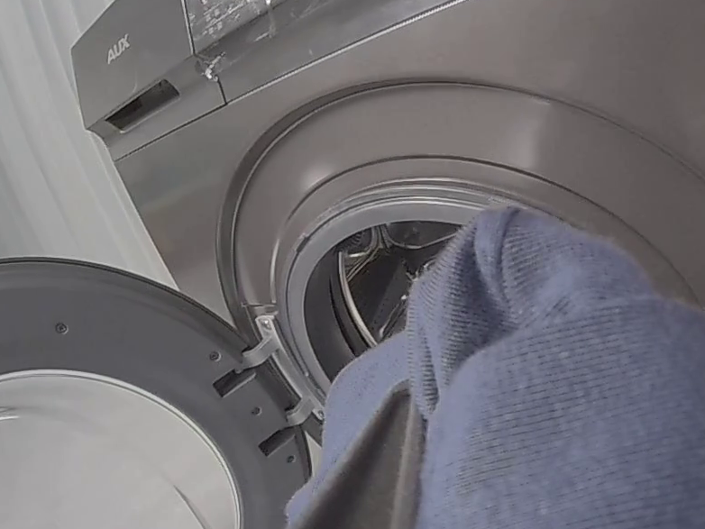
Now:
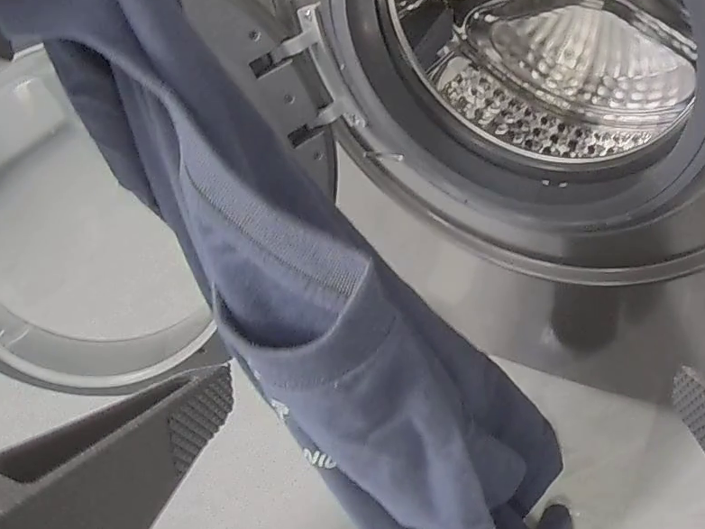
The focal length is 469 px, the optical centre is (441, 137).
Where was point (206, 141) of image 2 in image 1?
moved
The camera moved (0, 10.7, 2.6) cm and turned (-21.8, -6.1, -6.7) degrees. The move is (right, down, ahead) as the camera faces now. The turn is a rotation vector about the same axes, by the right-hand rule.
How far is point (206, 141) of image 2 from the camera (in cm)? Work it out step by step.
Match in image 1: it moved, so can't triangulate
Depth by eye: about 14.3 cm
